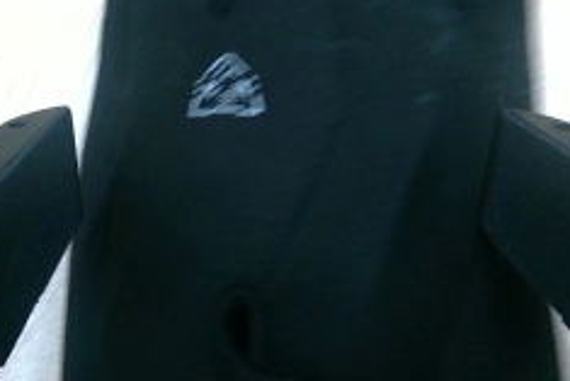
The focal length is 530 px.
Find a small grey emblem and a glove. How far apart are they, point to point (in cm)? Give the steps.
Small grey emblem: at (224, 86), depth: about 13.8 cm
Glove: at (314, 158), depth: about 13.0 cm
Gap across the image: about 2.9 cm
Depth gap = 13.8 - 13.0 = 0.8 cm
Total distance = sqrt(gap across the image^2 + depth gap^2) = sqrt(2.9^2 + 0.8^2) = 3.0 cm
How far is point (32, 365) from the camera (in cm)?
12.4
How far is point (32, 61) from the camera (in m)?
0.146
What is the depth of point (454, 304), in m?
0.114
